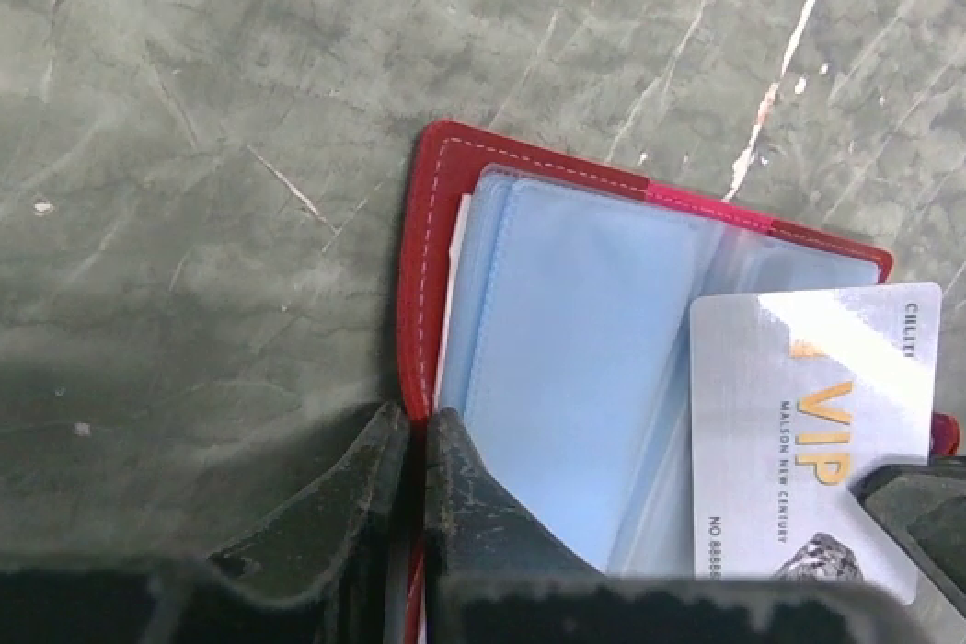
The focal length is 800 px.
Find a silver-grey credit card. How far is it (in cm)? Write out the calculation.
Position in the image: (810, 361)
Edges: (692, 423), (927, 443)
Apparent size = sqrt((927 - 692)^2 + (443 - 423)^2) = 236 px
True size: about 5.5 cm
Distance = focal length * true size / apparent size = 800 * 5.5 / 236 = 18.6 cm
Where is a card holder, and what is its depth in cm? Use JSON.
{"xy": [589, 267], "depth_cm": 16.5}
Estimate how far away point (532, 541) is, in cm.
8.6
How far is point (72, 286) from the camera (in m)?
0.12
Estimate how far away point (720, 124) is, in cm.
18.1
